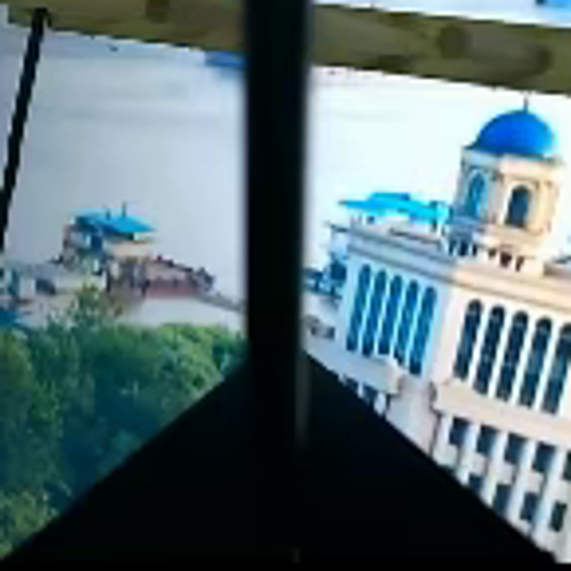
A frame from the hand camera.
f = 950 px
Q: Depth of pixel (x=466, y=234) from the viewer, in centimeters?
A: 31.3
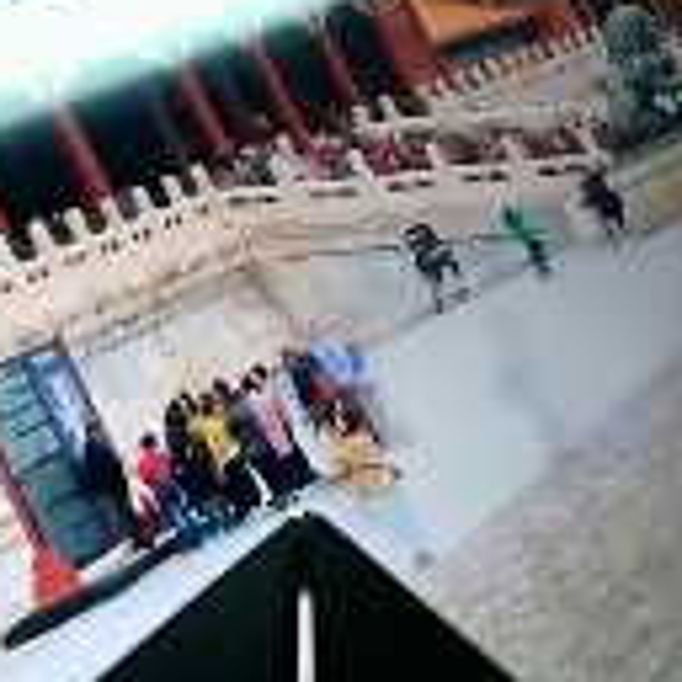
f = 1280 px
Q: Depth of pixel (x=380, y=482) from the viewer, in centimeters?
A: 47.8
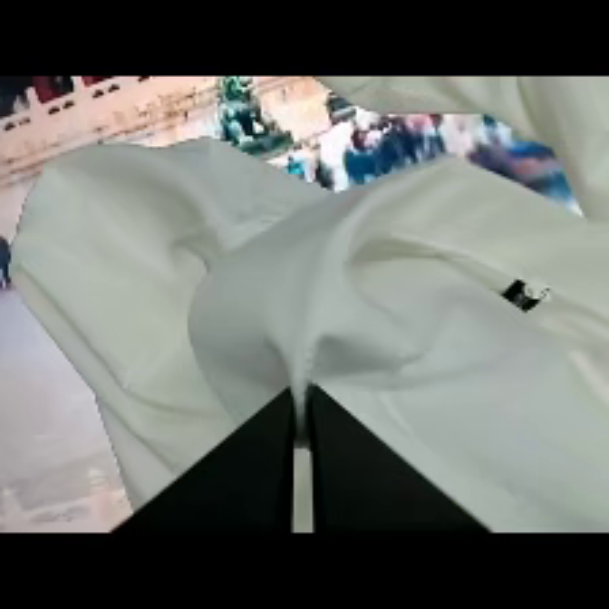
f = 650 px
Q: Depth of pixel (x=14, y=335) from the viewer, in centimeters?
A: 36.1
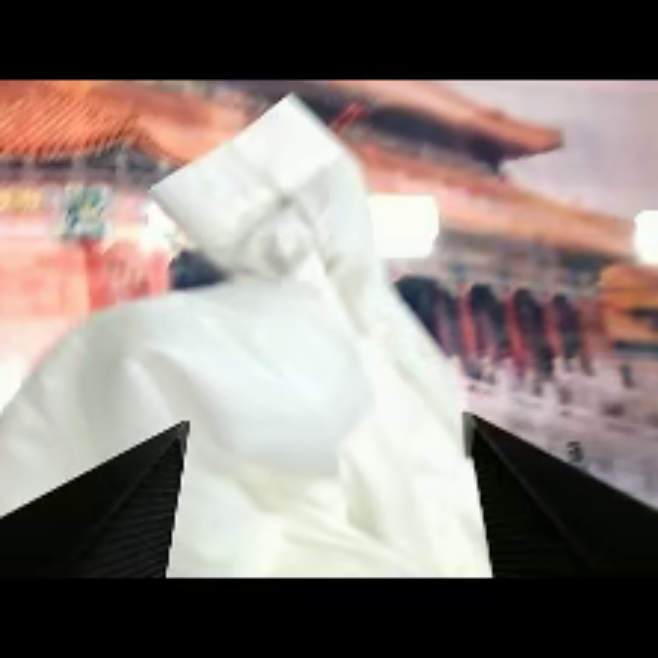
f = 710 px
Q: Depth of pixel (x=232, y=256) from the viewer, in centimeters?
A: 44.6
